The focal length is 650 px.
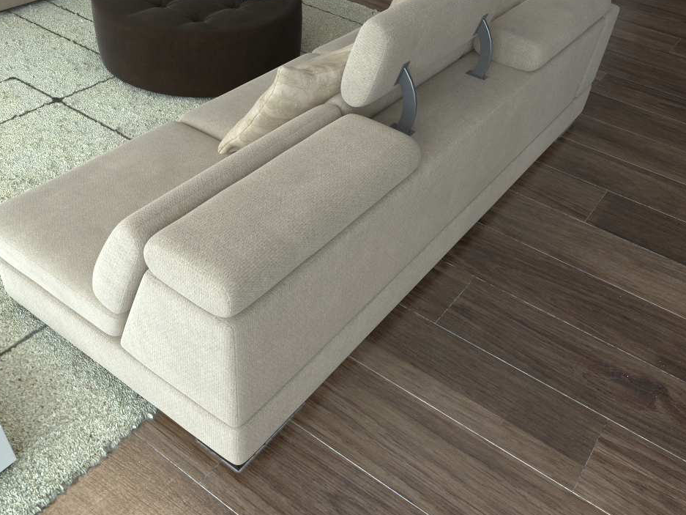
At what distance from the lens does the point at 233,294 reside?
128 centimetres

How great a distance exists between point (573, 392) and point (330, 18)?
2873 mm

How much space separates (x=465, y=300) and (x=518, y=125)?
69 centimetres

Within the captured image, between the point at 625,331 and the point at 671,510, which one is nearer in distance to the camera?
the point at 671,510

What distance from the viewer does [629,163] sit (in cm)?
305

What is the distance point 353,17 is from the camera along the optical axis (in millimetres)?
4043

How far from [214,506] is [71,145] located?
178 centimetres

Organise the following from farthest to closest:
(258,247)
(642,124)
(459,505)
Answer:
(642,124)
(459,505)
(258,247)

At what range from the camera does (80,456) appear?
1691mm

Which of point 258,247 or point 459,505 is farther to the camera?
point 459,505

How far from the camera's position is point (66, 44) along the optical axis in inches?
136

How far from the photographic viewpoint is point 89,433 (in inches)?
68.9

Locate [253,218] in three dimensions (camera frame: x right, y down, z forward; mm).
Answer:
(-194, -84, 1409)

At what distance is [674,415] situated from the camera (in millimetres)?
1976

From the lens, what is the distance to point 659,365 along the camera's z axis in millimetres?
2123

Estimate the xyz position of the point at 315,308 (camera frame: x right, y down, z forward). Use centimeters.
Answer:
(-7, 13, 161)

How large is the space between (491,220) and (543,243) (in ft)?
0.74

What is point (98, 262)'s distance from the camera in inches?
59.5

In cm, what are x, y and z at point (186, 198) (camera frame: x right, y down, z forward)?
(-35, -13, 147)

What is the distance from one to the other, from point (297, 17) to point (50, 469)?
2425mm

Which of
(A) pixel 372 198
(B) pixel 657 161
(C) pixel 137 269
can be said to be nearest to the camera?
(C) pixel 137 269

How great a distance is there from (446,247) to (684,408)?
906mm

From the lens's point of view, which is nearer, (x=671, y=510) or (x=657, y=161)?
(x=671, y=510)
